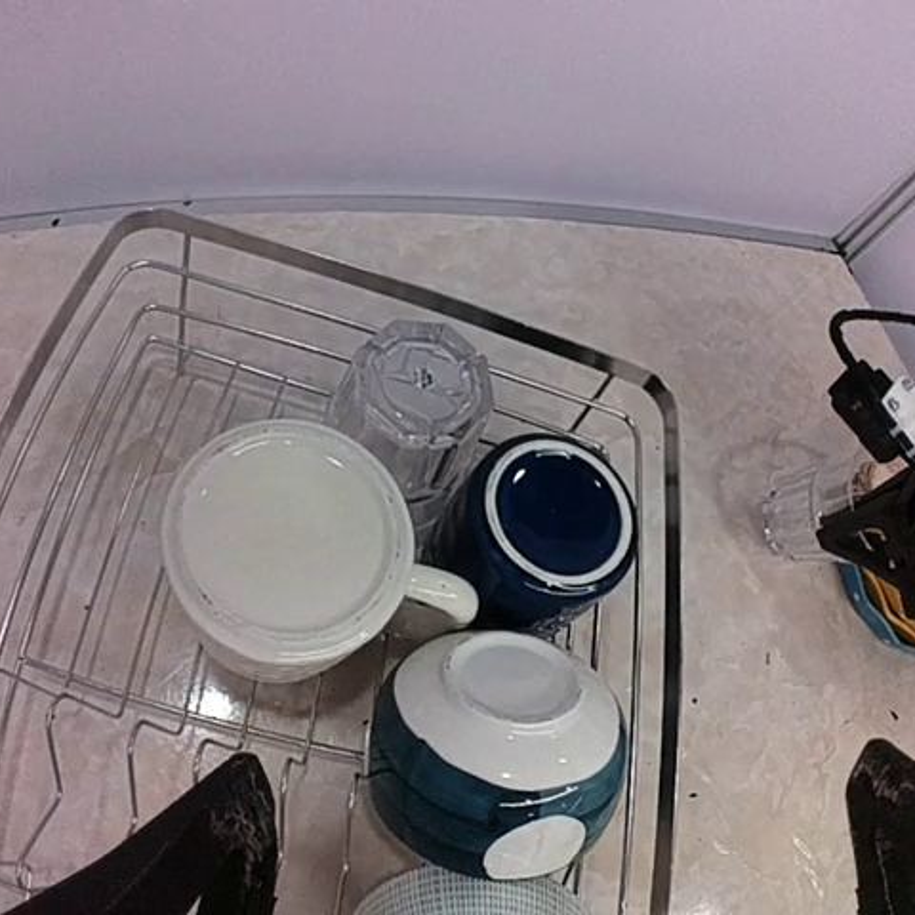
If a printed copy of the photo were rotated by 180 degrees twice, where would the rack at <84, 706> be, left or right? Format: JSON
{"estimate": "left"}
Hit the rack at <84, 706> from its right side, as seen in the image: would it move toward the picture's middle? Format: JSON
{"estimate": "no"}
